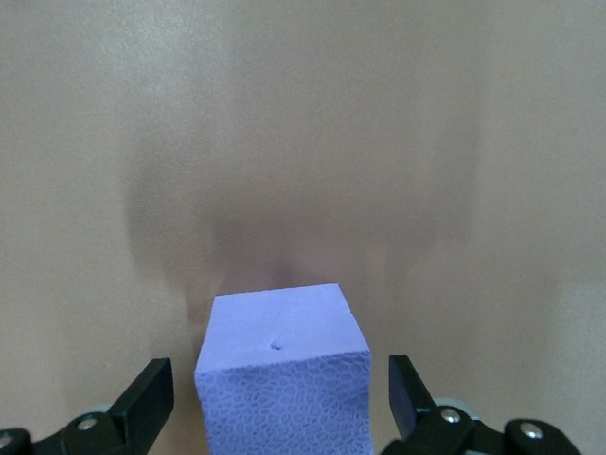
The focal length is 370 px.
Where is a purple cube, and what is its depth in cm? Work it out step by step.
Pixel: (282, 373)
Endpoints: (194, 374), (369, 369)
Apparent size = sqrt((369 - 194)^2 + (374 - 369)^2) = 175 px
Real size ≈ 5.6 cm
Depth = focal length * real size / apparent size = 370 * 5.6 / 175 = 11.8 cm
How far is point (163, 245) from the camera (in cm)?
16.5
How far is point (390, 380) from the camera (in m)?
0.146
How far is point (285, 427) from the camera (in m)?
0.122
